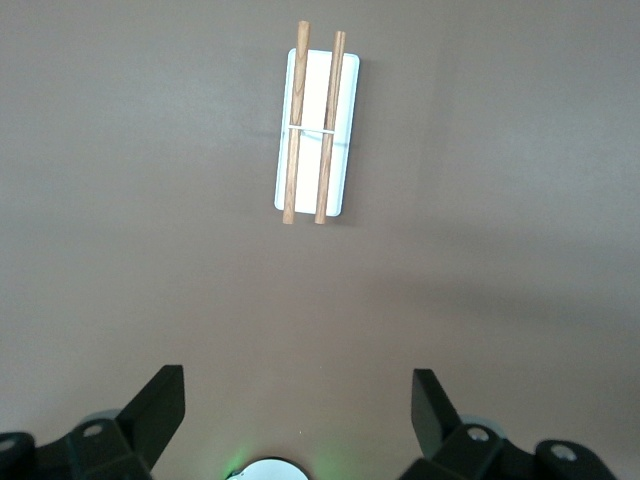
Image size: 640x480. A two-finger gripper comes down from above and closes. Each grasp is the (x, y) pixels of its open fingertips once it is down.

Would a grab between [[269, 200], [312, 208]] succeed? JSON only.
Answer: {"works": false, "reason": "off_balance"}

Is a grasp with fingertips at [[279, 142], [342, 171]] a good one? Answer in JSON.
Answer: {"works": true}

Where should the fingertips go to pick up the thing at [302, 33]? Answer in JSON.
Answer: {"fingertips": [[283, 110], [314, 117]]}

